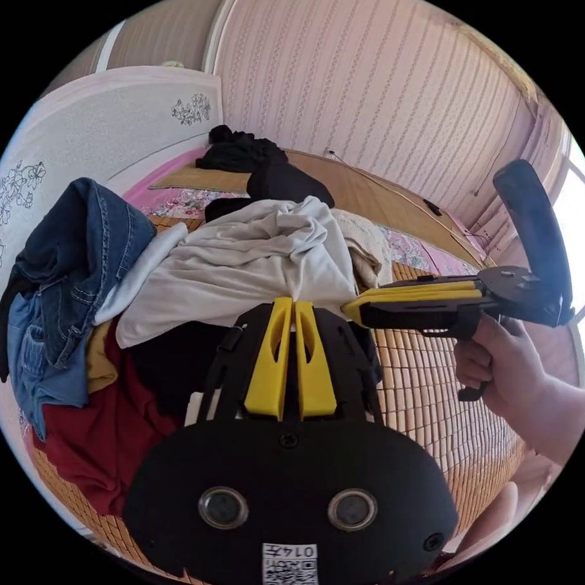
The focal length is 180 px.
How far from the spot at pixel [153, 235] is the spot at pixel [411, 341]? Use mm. 582 mm
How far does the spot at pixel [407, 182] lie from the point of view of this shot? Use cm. 122.0 cm
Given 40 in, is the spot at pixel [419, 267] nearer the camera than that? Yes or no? Yes
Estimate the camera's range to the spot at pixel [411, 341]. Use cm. 34.7 cm
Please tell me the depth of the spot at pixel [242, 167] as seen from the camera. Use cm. 71.8 cm
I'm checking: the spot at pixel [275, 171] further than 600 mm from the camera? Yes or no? No
